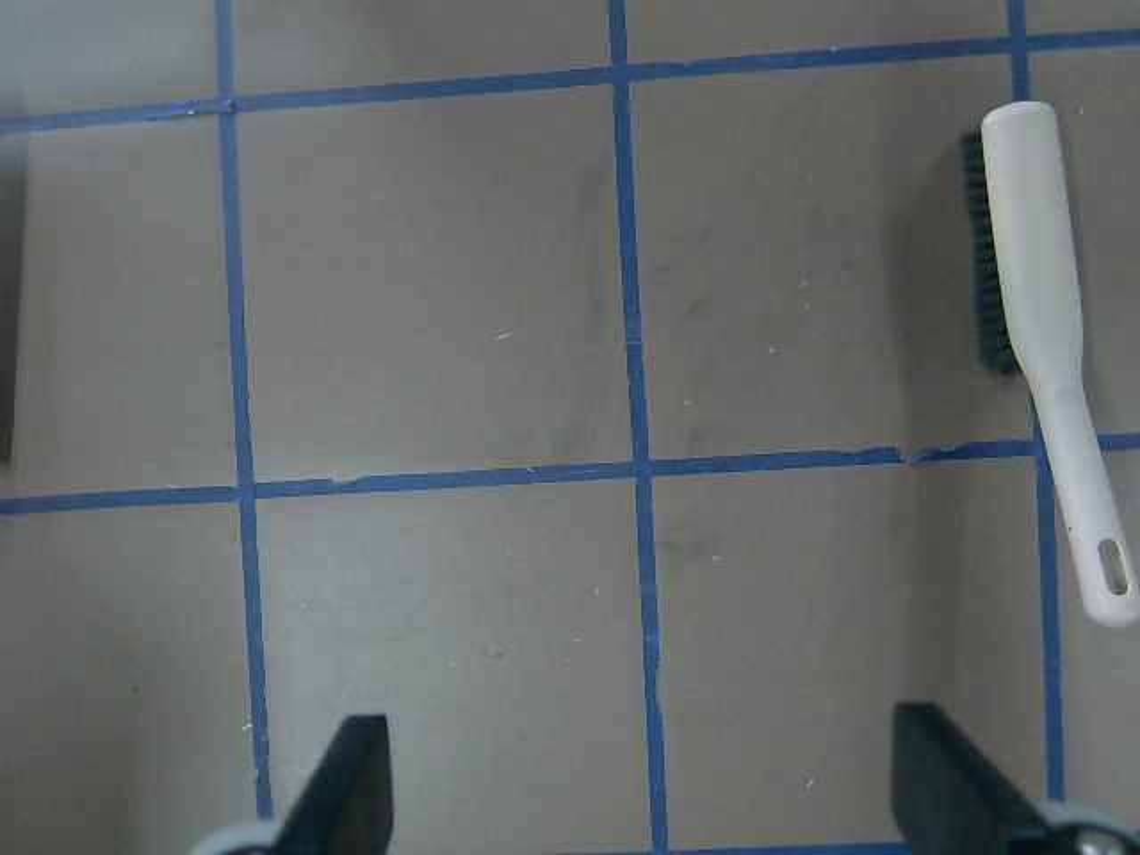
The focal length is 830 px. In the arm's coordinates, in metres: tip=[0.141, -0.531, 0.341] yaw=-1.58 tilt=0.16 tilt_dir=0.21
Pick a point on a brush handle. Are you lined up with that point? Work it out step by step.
Brush handle: at (1019, 132)
Going straight down, the gripper lands at: (619, 554)
Error right in the picture ≈ 0.214 m
Error up in the picture ≈ 0.224 m
Picture right, in the arm's axes = (cos(yaw), sin(yaw)) = (cos(-1.58), sin(-1.58)) = (-0.009, -1.000)
Picture up, in the arm's axes = (-sin(yaw), cos(yaw)) = (1.000, -0.009)
Move = error right * picture right + error up * picture up = 0.214 * (-0.009, -1.000) + 0.224 * (1.000, -0.009) = (0.222, -0.216) m
New position = tip + move = (0.141, -0.531) + (0.222, -0.216) = (0.363, -0.747) m
Length of the move = sqrt(0.222^2 + (-0.216)^2) = 0.310 m
Lined up (within 0.02 m)? 0.310 >= 0.02, so no
